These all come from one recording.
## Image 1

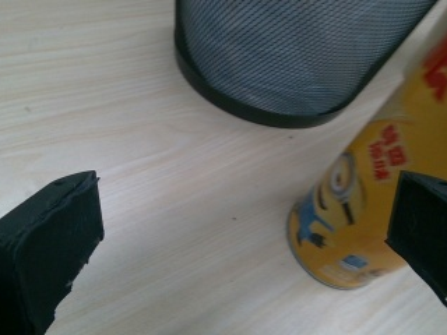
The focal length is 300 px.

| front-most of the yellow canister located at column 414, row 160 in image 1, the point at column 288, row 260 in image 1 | The yellow canister located at column 414, row 160 in image 1 |
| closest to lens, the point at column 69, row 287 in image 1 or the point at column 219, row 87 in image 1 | The point at column 69, row 287 in image 1 |
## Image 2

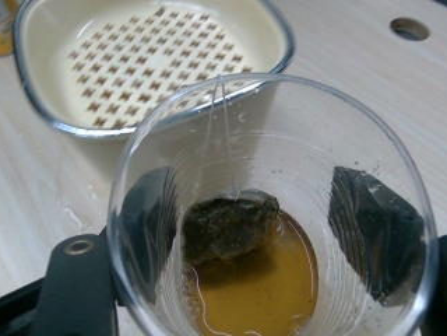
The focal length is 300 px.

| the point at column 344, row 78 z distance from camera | 13.2 inches |
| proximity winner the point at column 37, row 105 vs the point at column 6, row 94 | The point at column 37, row 105 |
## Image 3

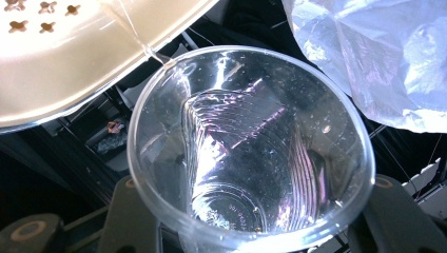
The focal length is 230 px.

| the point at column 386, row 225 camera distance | 2.2 inches |
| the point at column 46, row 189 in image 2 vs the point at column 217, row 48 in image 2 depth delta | 2.3 inches |
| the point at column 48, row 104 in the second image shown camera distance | 5.6 inches |
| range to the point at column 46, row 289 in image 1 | 2.5 inches |
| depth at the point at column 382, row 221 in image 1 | 5.3 inches |
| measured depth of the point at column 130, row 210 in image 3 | 2.4 inches |
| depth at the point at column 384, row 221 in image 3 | 2.2 inches |
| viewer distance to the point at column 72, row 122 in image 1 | 8.8 inches |
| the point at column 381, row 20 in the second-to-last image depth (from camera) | 15.5 inches |
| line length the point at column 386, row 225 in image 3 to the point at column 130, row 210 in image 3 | 2.6 inches |
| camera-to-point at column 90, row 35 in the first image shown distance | 11.2 inches |
